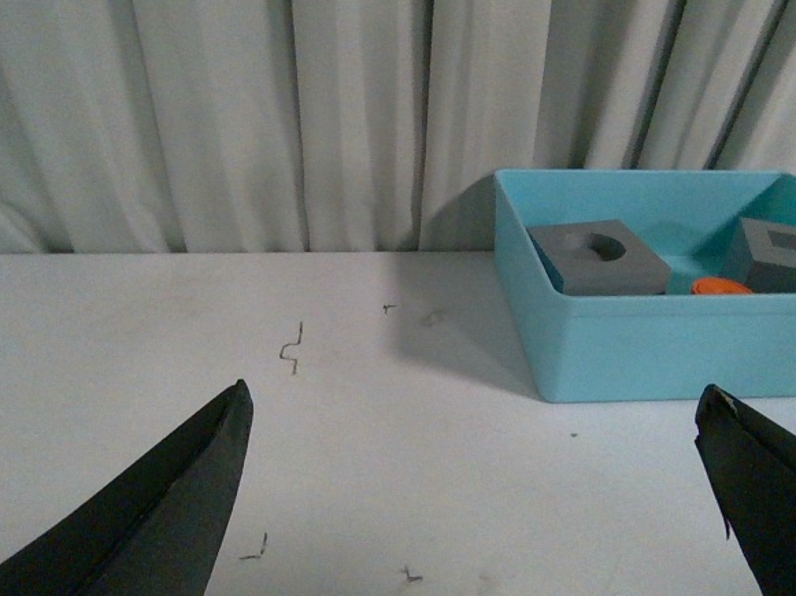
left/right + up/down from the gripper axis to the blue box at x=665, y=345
You'd move 16.9 cm right and 16.6 cm down.
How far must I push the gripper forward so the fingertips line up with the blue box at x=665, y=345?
I'd say 23.0 cm.
